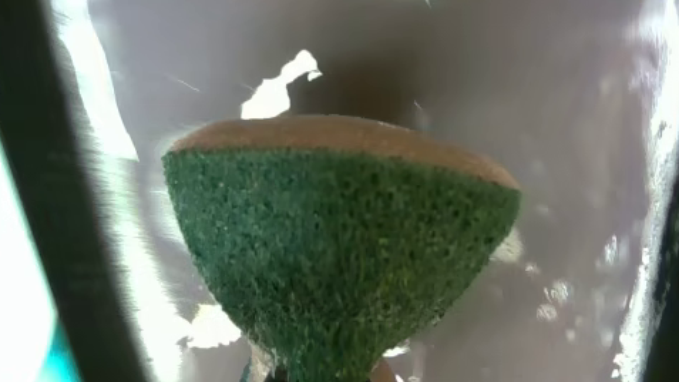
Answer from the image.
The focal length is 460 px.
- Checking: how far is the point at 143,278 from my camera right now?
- 15.5 centimetres
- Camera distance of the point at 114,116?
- 13.9 centimetres
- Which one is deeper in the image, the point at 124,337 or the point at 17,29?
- the point at 124,337
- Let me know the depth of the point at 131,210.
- 14.8 centimetres
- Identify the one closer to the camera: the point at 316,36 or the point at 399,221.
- the point at 399,221
